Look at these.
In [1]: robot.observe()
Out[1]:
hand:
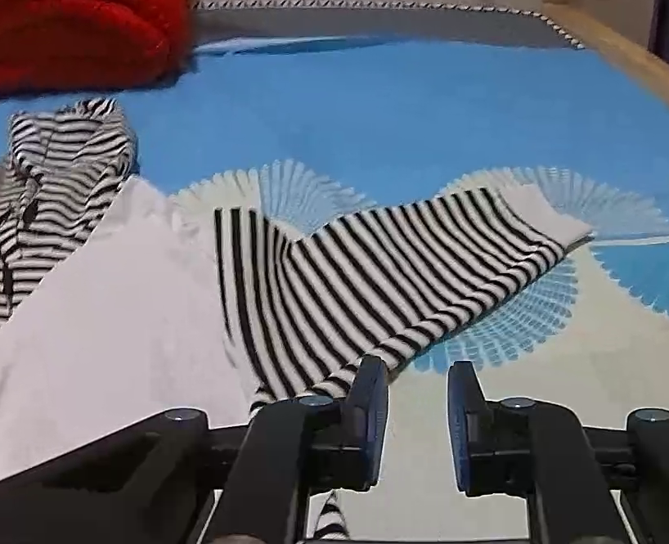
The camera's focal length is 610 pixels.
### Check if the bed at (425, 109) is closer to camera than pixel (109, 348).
Nope.

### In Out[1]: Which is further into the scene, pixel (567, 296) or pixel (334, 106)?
Pixel (334, 106).

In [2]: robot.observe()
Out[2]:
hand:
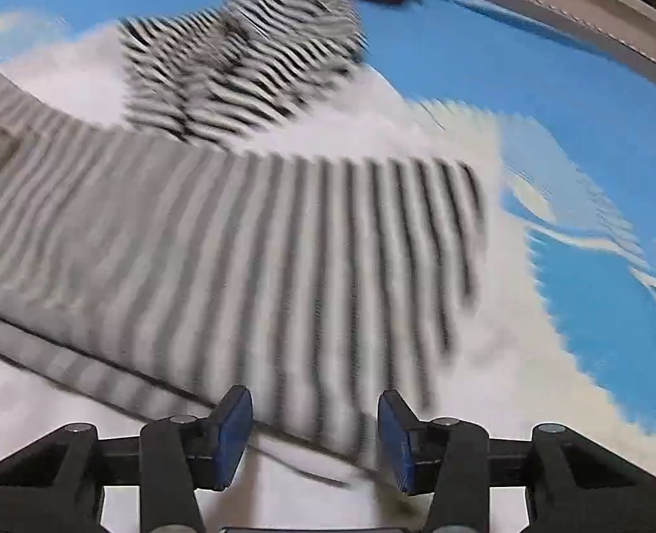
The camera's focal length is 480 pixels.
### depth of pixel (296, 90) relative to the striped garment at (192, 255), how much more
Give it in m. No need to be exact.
0.13 metres.

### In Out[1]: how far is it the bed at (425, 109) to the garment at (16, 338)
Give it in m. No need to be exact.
0.62 metres.

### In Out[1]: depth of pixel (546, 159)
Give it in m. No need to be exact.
0.71 metres.

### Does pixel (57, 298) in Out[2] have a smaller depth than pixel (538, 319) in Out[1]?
Yep.

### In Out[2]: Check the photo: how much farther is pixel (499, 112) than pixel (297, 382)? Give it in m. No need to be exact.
0.25 metres.

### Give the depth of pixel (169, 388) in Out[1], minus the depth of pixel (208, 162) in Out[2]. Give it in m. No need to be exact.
0.14 metres.

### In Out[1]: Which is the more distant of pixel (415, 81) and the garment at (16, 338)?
Pixel (415, 81).

